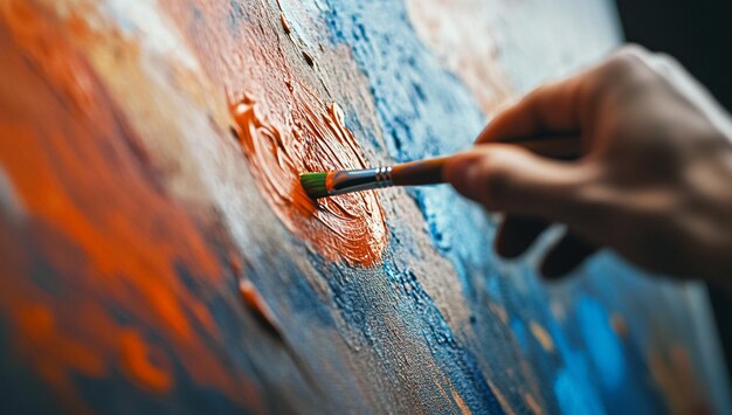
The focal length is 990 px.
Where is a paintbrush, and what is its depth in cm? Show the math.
Position in the image: (421, 170)
Edge pixels: (306, 188), (578, 142)
Span in pixels = sqrt((578 - 306)**2 + (188 - 142)**2) = 276 px
True span ~ 12.0 cm
Distance = focal length * true span / span in pixels = 990 * 12.0 / 276 = 43.0 cm
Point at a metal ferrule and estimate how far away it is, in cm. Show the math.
Position in the image: (360, 180)
Edge pixels: (329, 186), (391, 175)
Span in pixels = sqrt((391 - 329)**2 + (186 - 175)**2) = 63 px
True span ~ 2.8 cm
Distance = focal length * true span / span in pixels = 990 * 2.8 / 63 = 44.0 cm
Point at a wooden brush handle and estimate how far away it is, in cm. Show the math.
Position in the image: (436, 164)
Edge pixels: (392, 178), (577, 140)
Span in pixels = sqrt((577 - 392)**2 + (178 - 140)**2) = 189 px
True span ~ 7.6 cm
Distance = focal length * true span / span in pixels = 990 * 7.6 / 189 = 39.8 cm
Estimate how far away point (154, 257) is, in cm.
36.3
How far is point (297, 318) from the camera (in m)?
0.420
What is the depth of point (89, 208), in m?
0.346
